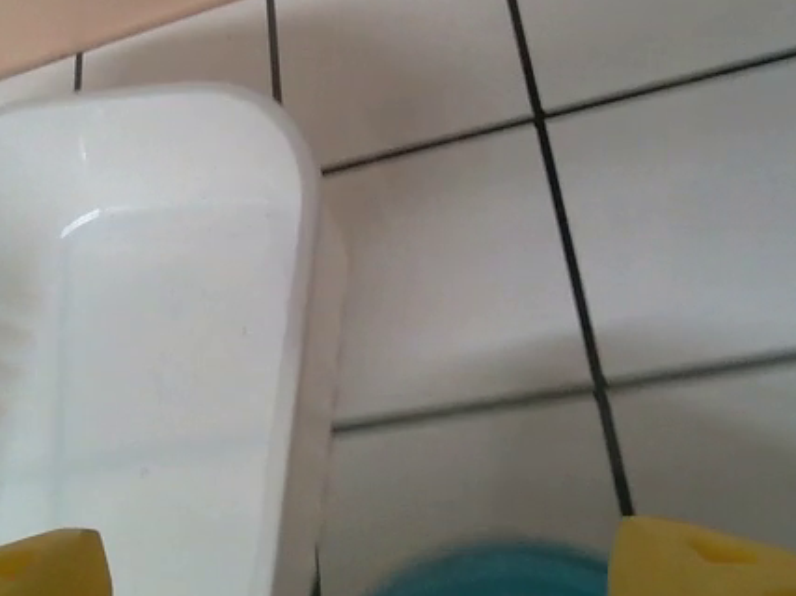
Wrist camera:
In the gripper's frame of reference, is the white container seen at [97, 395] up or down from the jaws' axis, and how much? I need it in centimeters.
Down: 9.1 cm.
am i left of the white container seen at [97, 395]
Nope.
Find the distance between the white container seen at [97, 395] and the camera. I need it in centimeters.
Around 28.5 cm.
